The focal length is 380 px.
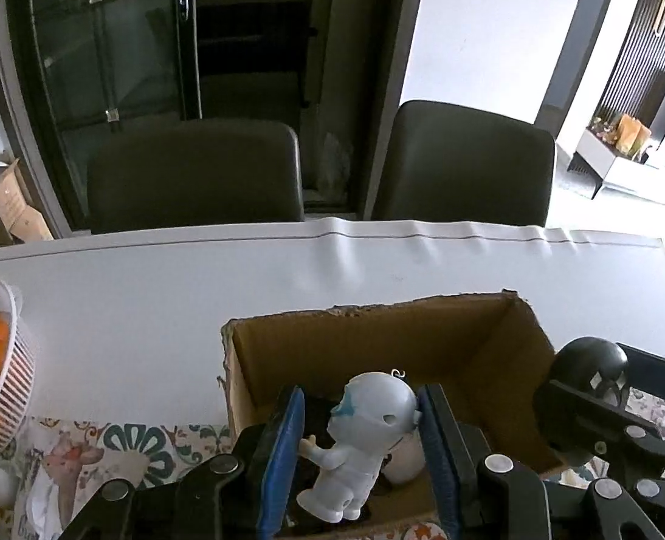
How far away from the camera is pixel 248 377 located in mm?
299

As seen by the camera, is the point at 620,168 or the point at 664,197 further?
the point at 664,197

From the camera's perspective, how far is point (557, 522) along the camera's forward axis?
0.183 feet

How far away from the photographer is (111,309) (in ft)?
1.380

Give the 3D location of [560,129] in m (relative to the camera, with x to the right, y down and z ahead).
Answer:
(1.824, -1.194, 2.486)

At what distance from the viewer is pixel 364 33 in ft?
4.008

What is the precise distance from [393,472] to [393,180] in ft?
1.851

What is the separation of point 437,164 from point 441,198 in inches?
2.80

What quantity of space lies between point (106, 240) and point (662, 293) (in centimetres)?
99.7

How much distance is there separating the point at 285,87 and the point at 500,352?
290.6 cm

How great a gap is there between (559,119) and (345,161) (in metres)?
2.227

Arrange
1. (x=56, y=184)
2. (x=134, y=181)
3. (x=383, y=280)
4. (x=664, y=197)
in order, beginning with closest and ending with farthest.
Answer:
(x=383, y=280)
(x=134, y=181)
(x=56, y=184)
(x=664, y=197)

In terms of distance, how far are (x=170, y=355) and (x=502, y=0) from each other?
1.387 m

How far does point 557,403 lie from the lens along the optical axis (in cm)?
11.3

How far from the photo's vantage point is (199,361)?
1.264ft

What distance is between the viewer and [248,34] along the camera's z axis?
8.314ft

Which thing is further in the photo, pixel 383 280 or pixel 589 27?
pixel 589 27

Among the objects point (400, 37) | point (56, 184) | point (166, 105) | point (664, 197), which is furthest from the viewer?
point (664, 197)

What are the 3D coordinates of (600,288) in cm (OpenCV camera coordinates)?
(44.8, 2.3, 51.0)

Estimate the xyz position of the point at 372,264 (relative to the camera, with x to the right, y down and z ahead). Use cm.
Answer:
(5.3, -0.7, 50.2)

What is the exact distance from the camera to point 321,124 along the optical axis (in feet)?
5.022

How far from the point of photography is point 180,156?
520 mm

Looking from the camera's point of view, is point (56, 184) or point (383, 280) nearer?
point (383, 280)
